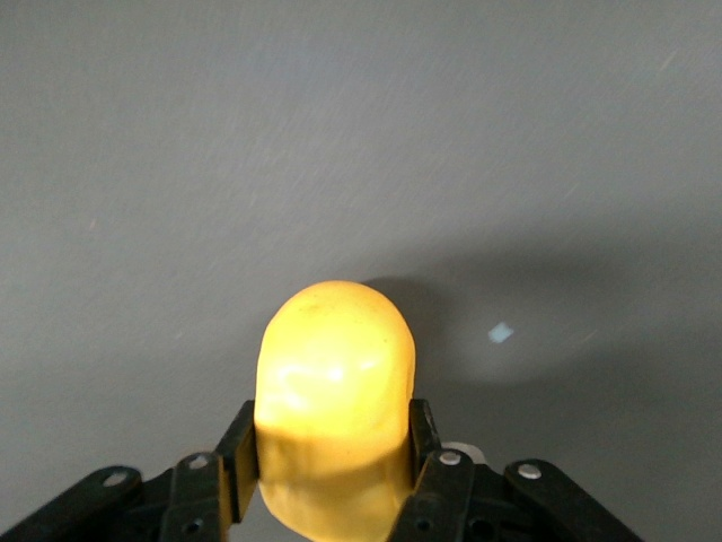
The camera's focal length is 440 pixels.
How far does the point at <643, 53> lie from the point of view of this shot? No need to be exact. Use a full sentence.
The point at <643, 53> lies at roughly 6 inches from the camera.
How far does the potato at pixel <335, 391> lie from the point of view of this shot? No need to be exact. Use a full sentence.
The potato at pixel <335, 391> lies at roughly 5 inches from the camera.
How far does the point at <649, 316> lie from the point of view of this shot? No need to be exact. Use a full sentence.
The point at <649, 316> lies at roughly 7 inches from the camera.
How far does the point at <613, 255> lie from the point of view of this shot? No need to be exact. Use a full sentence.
The point at <613, 255> lies at roughly 7 inches from the camera.
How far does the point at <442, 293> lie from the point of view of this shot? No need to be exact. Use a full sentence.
The point at <442, 293> lies at roughly 7 inches from the camera.
